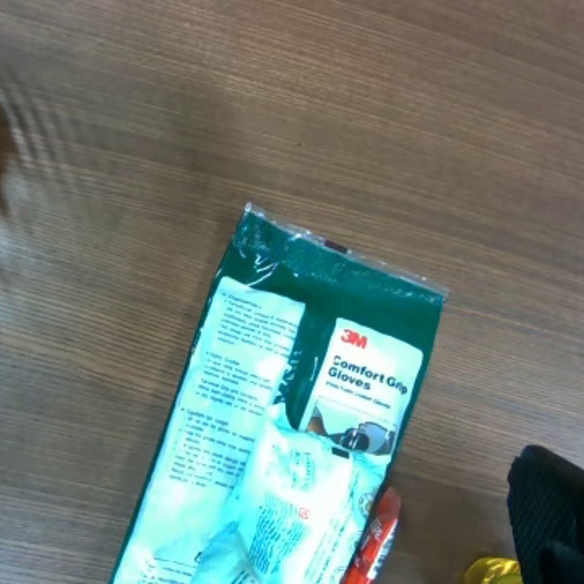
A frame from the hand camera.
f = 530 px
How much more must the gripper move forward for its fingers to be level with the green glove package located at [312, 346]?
Approx. 18.6 centimeters.
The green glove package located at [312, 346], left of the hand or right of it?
From what I can see, right.
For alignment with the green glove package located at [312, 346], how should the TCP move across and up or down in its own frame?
The gripper should go 4.3 centimeters right and 8.7 centimeters down.
